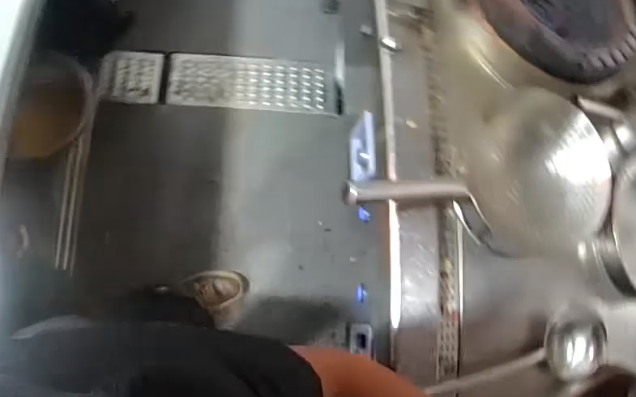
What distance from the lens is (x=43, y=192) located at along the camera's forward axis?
1.105 m

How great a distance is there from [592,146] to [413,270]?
41.4cm

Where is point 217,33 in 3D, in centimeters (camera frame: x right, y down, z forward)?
(-33.8, -56.3, 161.2)

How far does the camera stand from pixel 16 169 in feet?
3.443

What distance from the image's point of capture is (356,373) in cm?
37.4

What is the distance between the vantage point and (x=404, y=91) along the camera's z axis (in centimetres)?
84.2

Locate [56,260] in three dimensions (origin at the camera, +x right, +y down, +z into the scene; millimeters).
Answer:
(-668, 177, 1163)

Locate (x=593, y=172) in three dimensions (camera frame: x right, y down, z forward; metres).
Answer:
(0.523, -0.034, 0.839)

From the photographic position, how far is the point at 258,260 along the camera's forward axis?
1.509m

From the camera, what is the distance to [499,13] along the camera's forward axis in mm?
862

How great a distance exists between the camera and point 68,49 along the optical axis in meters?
1.275

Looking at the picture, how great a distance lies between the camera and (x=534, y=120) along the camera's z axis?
2.698ft

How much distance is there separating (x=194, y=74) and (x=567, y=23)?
1.185m

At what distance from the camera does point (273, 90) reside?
1675mm
